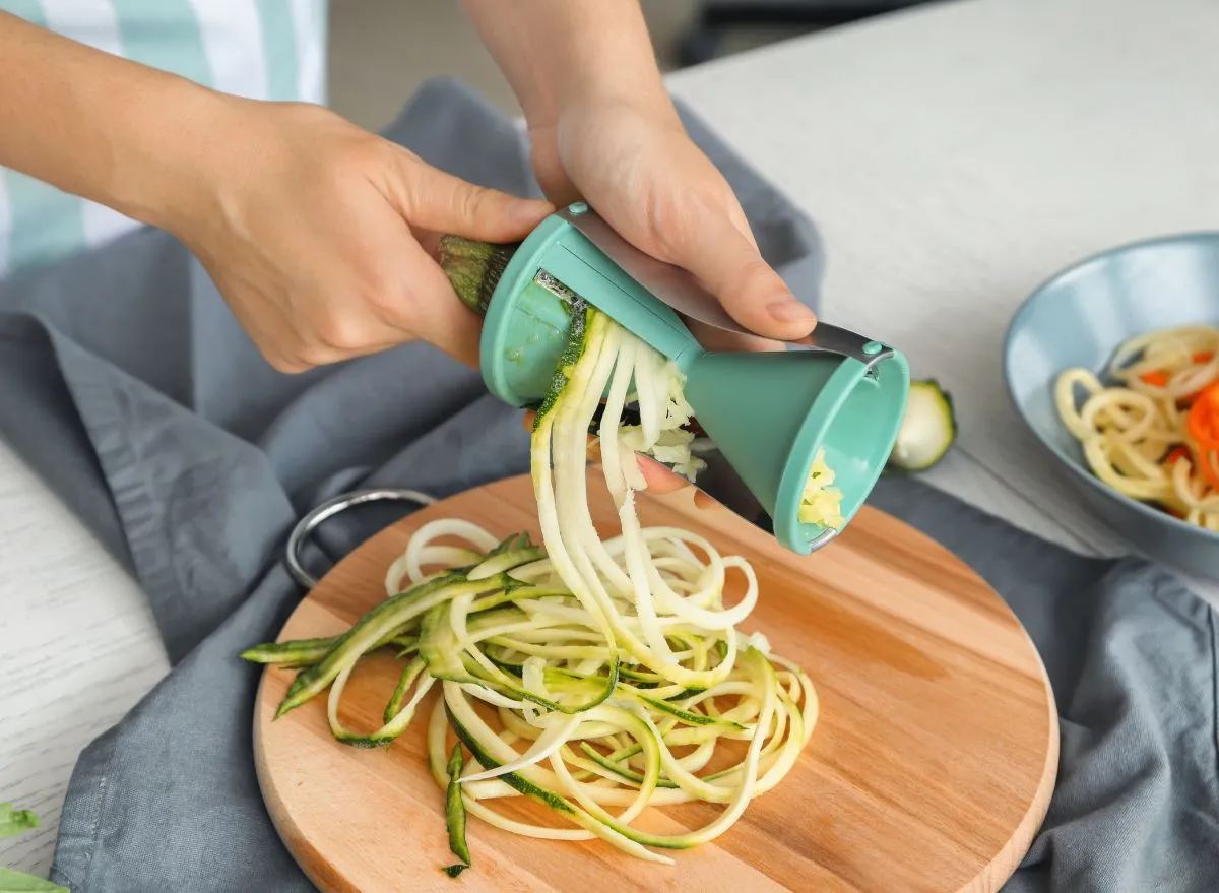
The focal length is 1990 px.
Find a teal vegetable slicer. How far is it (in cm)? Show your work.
Pixel: (718, 386)
Edges: (502, 272), (886, 455)
Size in the image = sqrt((886 - 502)^2 + (455 - 272)^2) = 425 px
Real size: about 12.7 cm
Depth = focal length * real size / size in the image = 1990 * 12.7 / 425 = 59.5 cm
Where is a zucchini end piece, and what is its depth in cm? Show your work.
Pixel: (924, 430)
Edges: (904, 473), (939, 383)
Size in the image = sqrt((939 - 904)^2 + (473 - 383)^2) = 97 px
Real size: about 3.7 cm
Depth = focal length * real size / size in the image = 1990 * 3.7 / 97 = 75.9 cm
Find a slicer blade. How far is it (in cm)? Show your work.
Pixel: (700, 298)
Edges: (556, 212), (873, 366)
Size in the image = sqrt((873 - 556)^2 + (366 - 212)^2) = 352 px
Real size: about 10.7 cm
Depth = focal length * real size / size in the image = 1990 * 10.7 / 352 = 60.5 cm
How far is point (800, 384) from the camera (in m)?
0.567
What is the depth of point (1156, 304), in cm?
81.3
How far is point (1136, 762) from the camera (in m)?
0.632
